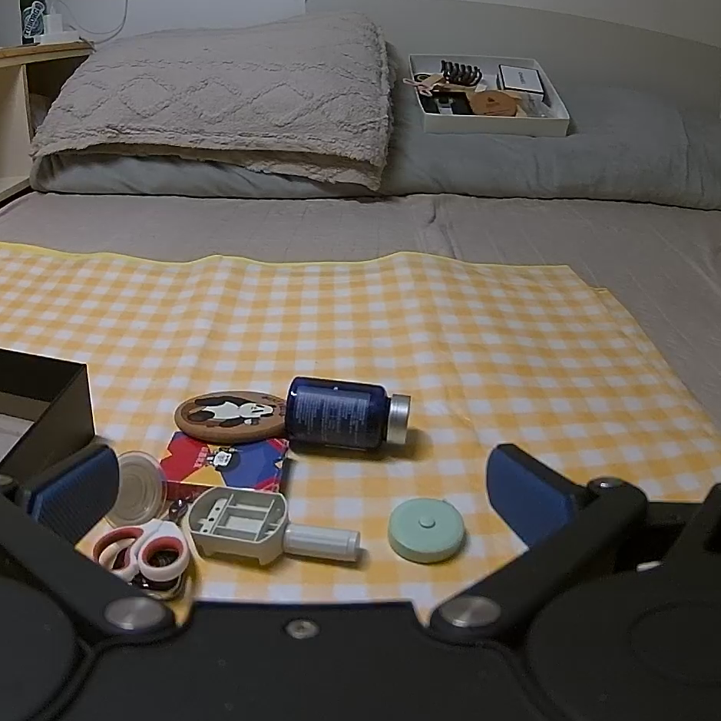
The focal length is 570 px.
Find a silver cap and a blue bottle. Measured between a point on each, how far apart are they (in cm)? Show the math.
Silver cap: pixel (399, 406), depth ≈ 41.0 cm
Blue bottle: pixel (326, 413), depth ≈ 40.8 cm
Offset in the image plane ≈ 5.4 cm
Depth offset = 41.0 − 40.8 = 0.2 cm
Distance = √(offset in the image plane² + depth offset²) = √(5.4² + 0.2²) = 5.4 cm
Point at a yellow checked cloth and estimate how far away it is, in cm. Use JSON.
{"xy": [531, 358], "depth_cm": 54.7}
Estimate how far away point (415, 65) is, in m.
1.298
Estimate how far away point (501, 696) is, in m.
0.043
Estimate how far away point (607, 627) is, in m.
0.048
